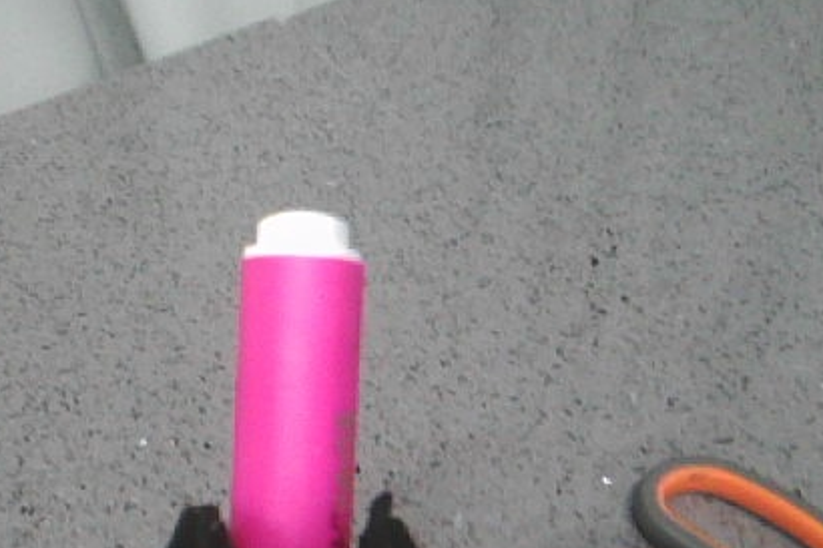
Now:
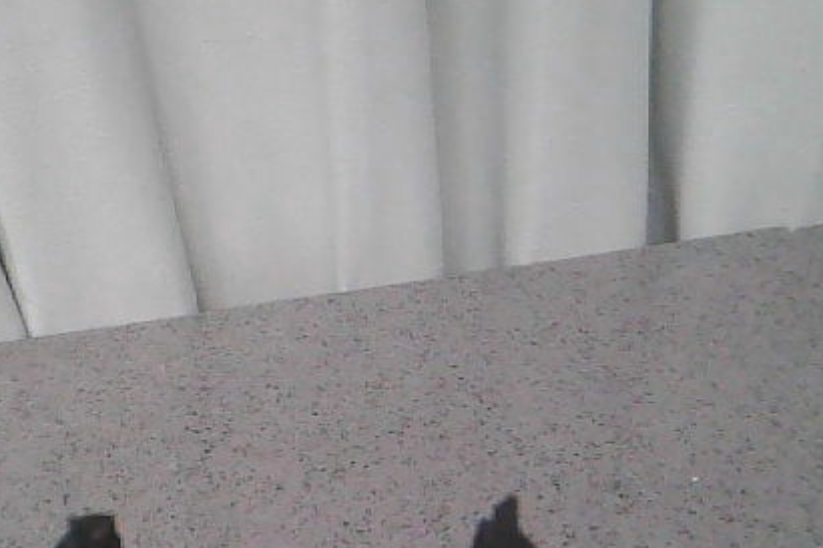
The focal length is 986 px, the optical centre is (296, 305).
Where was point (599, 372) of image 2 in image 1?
[12, 296]
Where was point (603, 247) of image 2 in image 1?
[32, 93]
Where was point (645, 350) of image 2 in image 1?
[83, 242]
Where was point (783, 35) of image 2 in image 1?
out of view
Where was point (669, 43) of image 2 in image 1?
out of view
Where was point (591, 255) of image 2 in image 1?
[15, 108]
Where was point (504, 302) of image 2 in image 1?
out of view
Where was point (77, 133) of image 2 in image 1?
out of view
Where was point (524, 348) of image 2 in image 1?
out of view
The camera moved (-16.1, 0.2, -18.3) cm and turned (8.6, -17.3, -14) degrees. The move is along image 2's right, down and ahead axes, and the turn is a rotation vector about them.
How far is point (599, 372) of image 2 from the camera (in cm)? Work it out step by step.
In image 1: (12, 296)
Lens distortion: small
Without the rotation = (12, 296) rotated by (-8.6, 17.3, 14) degrees = (306, 411)
Shift in x = 306 - 599 = -293 px
Pixels from centre = 306 - 296 = 10 px
Depth = (focal length * move right - pixels from centre * move ahead) / shift = (986 * (-16.1) - 10 * (-18.3)) / (-293) = (-15874.6 - (-183)) / (-293) = -15691.6 / (-293) = 53.6 cm
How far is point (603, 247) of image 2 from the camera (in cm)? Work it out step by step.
In image 1: (32, 93)
Lens distortion: small
Without the rotation = (32, 93) rotated by (-8.6, 17.3, 14) degrees = (374, 228)
Shift in x = 374 - 603 = -229 px
Pixels from centre = 374 - 296 = 78 px
Depth = (focal length * move right - pixels from centre * move ahead) / shift = (986 * (-16.1) - 78 * (-18.3)) / (-229) = (-15874.6 - (-1427.4)) / (-229) = -14447.2 / (-229) = 63.1 cm
